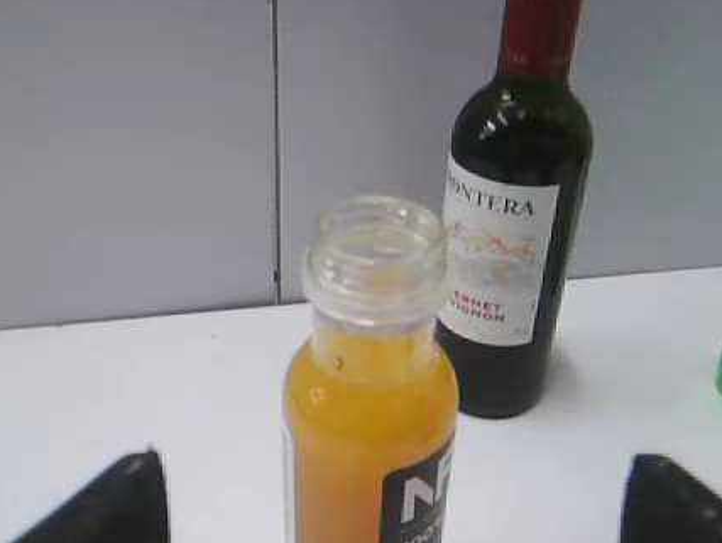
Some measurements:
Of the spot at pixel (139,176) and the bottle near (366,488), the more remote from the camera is the spot at pixel (139,176).
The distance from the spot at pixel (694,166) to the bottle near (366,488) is 352 millimetres.
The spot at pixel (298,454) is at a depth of 217 millimetres.
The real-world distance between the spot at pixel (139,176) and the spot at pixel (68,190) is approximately 35 millimetres.
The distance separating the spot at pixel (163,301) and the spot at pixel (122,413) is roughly 89 millimetres.
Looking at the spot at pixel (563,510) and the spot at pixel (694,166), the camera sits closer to the spot at pixel (563,510).
